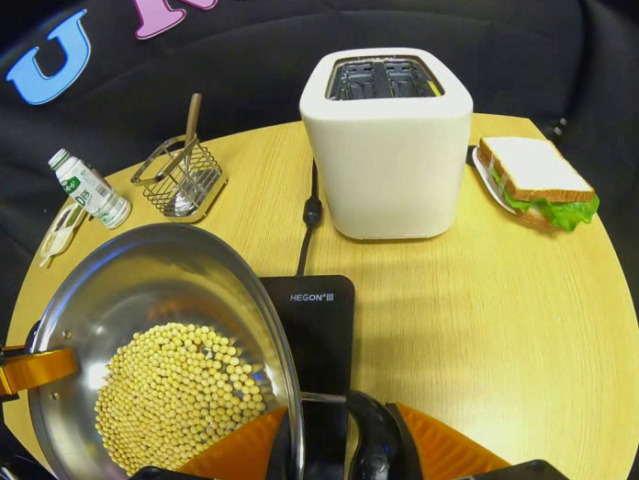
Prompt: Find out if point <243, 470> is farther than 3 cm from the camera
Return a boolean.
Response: true

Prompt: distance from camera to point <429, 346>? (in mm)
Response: 218

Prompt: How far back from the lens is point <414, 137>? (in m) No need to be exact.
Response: 0.18

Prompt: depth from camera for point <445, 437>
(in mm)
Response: 83

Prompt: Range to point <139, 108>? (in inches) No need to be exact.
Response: 23

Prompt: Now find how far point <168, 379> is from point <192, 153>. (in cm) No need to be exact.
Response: 33

